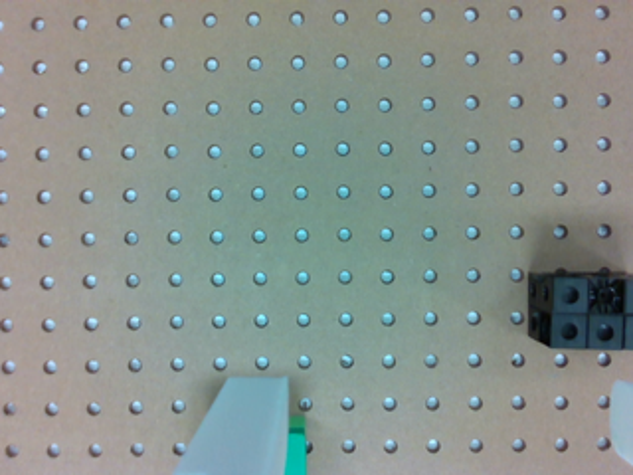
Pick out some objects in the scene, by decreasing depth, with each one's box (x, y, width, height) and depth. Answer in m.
- black plastic block: [528, 273, 24, 36], 0.345 m
- black plastic block: [528, 307, 24, 37], 0.342 m
- black plastic block: [588, 315, 37, 35], 0.328 m
- black plastic block: [552, 277, 37, 36], 0.328 m
- black plastic block: [550, 313, 39, 35], 0.327 m
- black plastic block: [589, 277, 38, 38], 0.327 m

